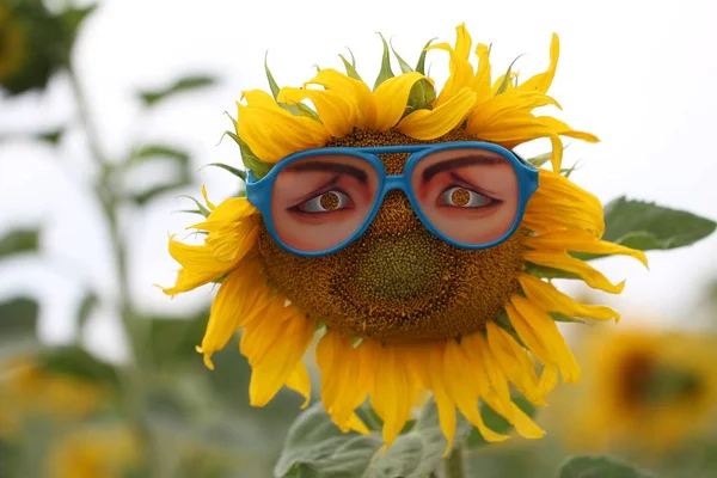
Query: I want to know how far the sunglasses frame is from the camera. Round it.
Result: 27 inches
Query: Give me the range from the camera to the blue sunglasses. Round it.
Result: 27 inches
Query: Looking at this photo, what's the depth of the sunflower at <397, 262>? Round it.
Result: 27 inches
Query: How far is the yellow petal at <582, 244> from where the picture was taken? Round it.
Result: 28 inches
Query: I'd like the distance from the camera to the brown seed disc at <398, 271>. Round it.
Result: 28 inches
Query: does the sunglasses lens at <467, 194> exceed 70 inches in distance from the camera
True or false?
Result: false
